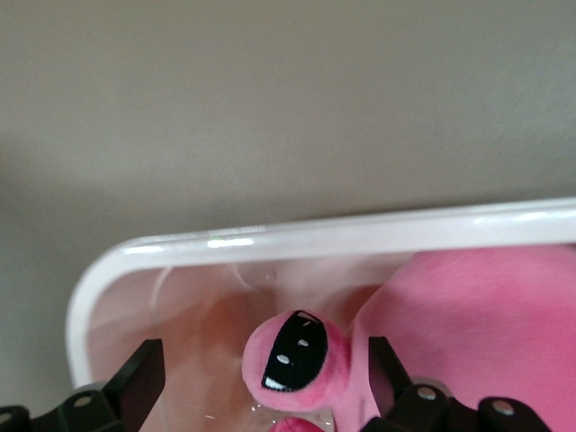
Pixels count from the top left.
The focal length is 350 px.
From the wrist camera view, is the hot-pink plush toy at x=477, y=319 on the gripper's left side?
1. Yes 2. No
2. No

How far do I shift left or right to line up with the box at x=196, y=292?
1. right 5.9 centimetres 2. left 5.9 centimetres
2. left 5.9 centimetres

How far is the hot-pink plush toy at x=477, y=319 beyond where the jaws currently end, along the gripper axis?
1.5 centimetres.

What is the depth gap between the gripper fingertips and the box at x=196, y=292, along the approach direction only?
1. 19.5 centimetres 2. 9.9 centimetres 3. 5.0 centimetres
2. 9.9 centimetres

